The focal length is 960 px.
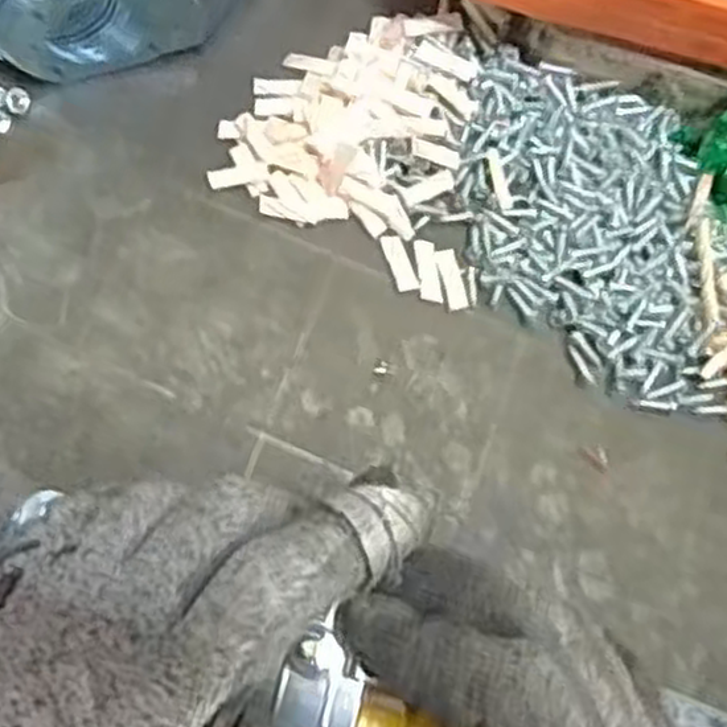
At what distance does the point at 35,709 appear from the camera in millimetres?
197

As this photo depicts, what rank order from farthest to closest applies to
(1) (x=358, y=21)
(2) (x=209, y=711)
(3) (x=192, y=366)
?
(1) (x=358, y=21)
(3) (x=192, y=366)
(2) (x=209, y=711)

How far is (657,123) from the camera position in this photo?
1.150 feet

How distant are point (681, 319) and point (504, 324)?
0.06 meters

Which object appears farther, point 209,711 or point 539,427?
point 539,427

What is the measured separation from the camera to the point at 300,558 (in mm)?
208

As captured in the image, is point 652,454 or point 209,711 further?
point 652,454

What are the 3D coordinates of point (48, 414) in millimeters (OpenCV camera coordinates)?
(-101, 16, 301)

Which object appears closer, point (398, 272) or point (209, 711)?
point (209, 711)

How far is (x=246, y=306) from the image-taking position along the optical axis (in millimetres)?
322

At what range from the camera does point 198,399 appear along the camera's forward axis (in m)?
0.31

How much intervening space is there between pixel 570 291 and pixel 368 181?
7.7cm

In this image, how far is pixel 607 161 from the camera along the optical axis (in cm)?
34.8

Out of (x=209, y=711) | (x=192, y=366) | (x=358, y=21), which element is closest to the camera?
(x=209, y=711)

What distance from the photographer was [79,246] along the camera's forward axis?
315mm

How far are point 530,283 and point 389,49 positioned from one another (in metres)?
0.10

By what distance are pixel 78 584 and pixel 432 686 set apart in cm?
8.1

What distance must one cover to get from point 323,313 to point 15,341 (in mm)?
103

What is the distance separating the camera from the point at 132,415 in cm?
30.7

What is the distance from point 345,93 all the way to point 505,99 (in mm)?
58

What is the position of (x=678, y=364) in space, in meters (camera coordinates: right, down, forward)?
(0.102, -0.002, 0.341)

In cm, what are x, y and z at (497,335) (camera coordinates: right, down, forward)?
(4.3, -1.1, 33.4)

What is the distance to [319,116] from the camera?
33.1 centimetres
